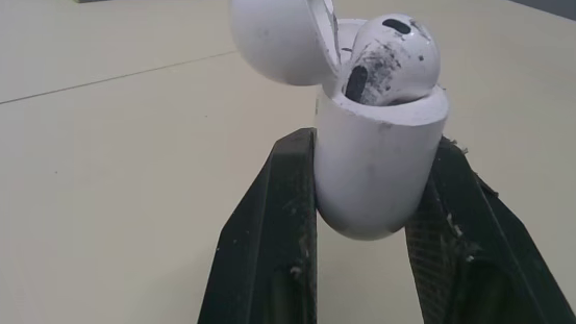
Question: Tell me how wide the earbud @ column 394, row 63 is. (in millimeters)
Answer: Width-wise, the earbud @ column 394, row 63 comes in at 14 millimeters.

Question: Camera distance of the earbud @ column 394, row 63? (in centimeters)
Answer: From the lens, the earbud @ column 394, row 63 is about 6.3 centimeters away.

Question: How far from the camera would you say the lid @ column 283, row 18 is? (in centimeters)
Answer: The estimated depth of the lid @ column 283, row 18 from the camera is 5.8 centimeters.

